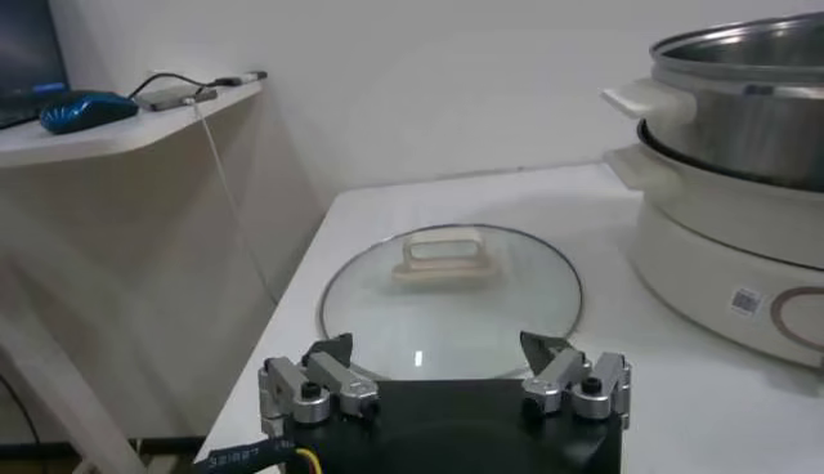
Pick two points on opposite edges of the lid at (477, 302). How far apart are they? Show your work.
Real size: about 27.7 cm
Endpoints: (321, 302), (581, 302)
Size in pixels = 581 - 321 = 260 px
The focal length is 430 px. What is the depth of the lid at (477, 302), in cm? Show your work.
Distance = focal length * real size / size in pixels = 430 * 27.7 / 260 = 45.8 cm
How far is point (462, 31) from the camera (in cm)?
65.6
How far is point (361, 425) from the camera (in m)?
0.148
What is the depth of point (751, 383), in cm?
31.4
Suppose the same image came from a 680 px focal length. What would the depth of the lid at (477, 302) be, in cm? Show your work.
Distance = focal length * real size / size in pixels = 680 * 27.7 / 260 = 72.4 cm
